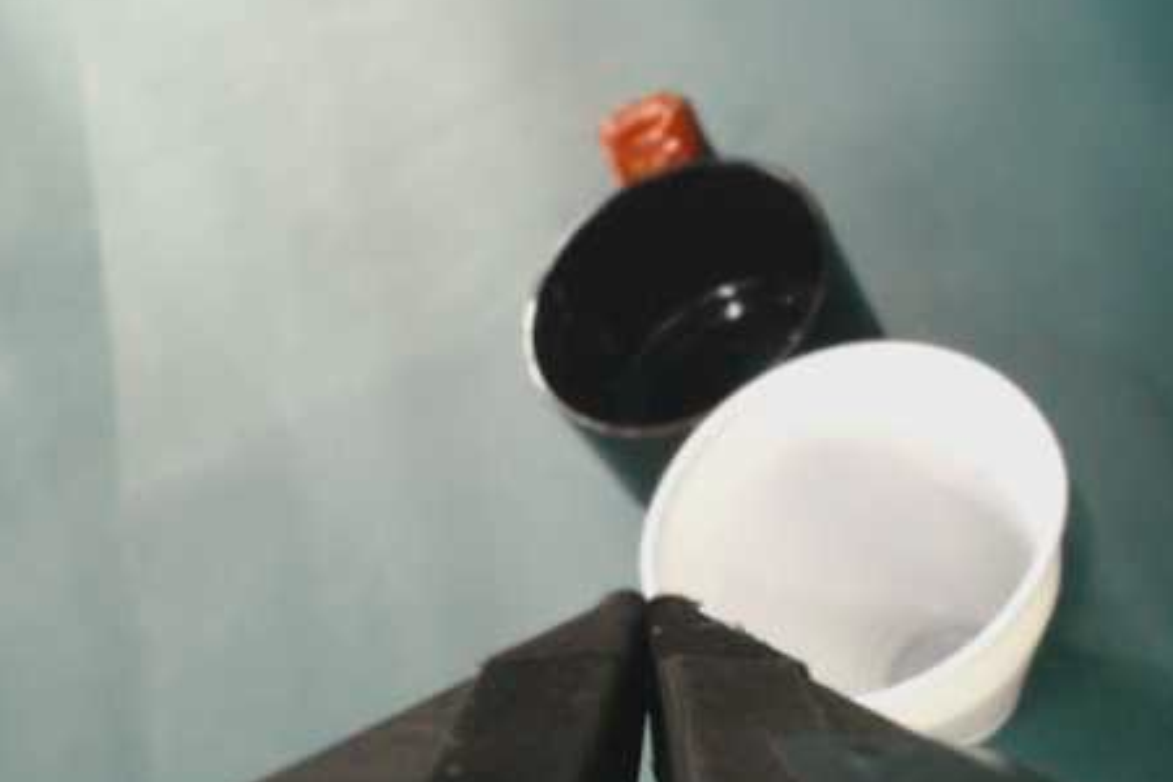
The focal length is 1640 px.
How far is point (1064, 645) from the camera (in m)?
0.35
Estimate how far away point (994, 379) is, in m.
0.30
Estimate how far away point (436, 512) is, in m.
0.43
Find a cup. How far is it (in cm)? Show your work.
Location: (710, 275)
Edge pixels: (532, 377), (799, 185)
Apparent span = √((799 - 532)² + (377 - 185)²) = 329 px
Real span ≈ 7.1 cm
Depth = focal length · real span / apparent span = 1640 · 7.1 / 329 = 35.4 cm
